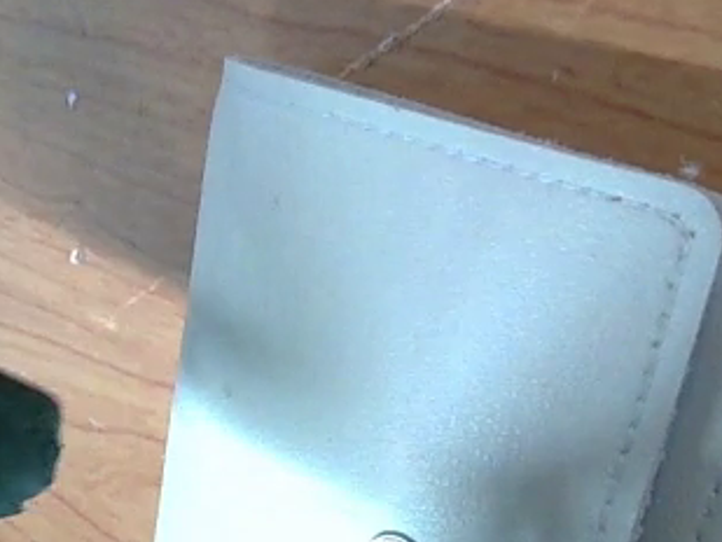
(1) Give an estimate of the distance between the point at (108,204) and the point at (64,300). In inches, please. No need to be exact. Leave out the unit.
Solution: 1
(2) Give an estimate of the distance between the point at (606,52) and the point at (66,122). In inches, please. No need to be exact. Leave out the unit.
Solution: 4
(3) Give an estimate of the distance between the point at (234,43) and the point at (442,169). In inches, please. No need to be exact. Leave out the unit.
Solution: 2
(4) Find the distance between the point at (344,36) and the camera. In inches, please. No need to be exact. Leave out the unit.
Solution: 5
